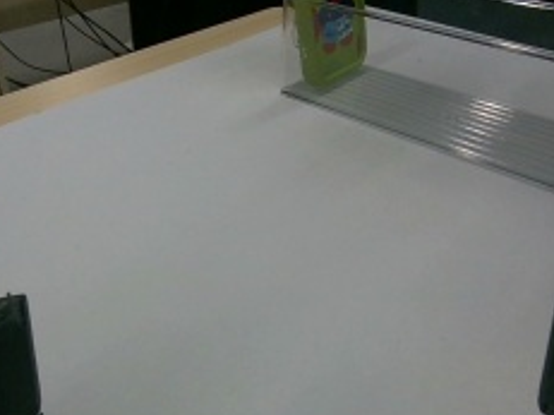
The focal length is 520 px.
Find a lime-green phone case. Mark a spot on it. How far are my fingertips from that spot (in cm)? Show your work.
Where the fingertips would meet: at (291, 308), depth ≈ 11.4 cm
Lime-green phone case: at (329, 27), depth ≈ 37.1 cm
Ahead = object depth - fingertip depth = 37.1 - 11.4 = 25.7 cm
Right of the fingertips ≈ 4.9 cm
Down from the fingertips ≈ -18.3 cm
Straight-line distance = √(ahead² + right² + down²) = √(25.7² + 4.9² + (-18.3)²) = 31.9 cm
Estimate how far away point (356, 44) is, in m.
0.37
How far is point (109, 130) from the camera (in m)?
0.36
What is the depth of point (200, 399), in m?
0.20
